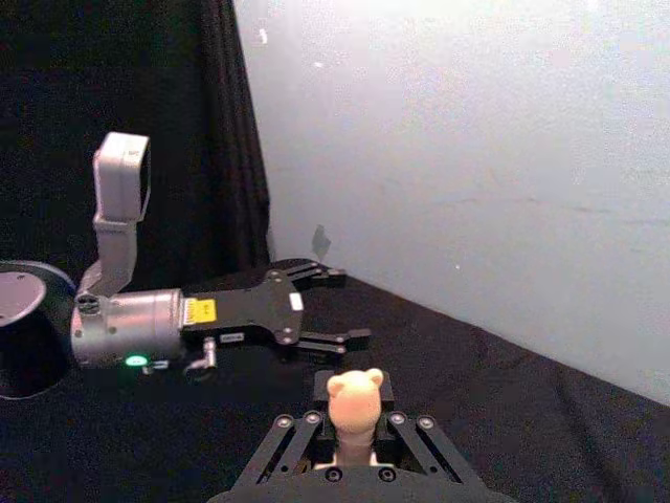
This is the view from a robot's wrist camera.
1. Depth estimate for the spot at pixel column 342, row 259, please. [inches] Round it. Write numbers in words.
Thirty-one inches
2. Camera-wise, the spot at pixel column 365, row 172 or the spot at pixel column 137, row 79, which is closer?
The spot at pixel column 365, row 172
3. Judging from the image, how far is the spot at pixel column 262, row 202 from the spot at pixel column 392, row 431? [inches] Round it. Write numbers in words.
Thirty-four inches
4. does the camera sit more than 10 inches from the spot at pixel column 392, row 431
No
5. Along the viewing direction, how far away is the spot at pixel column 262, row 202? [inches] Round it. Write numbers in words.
Thirty-eight inches
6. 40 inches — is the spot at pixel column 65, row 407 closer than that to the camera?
Yes
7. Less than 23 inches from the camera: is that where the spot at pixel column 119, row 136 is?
Yes
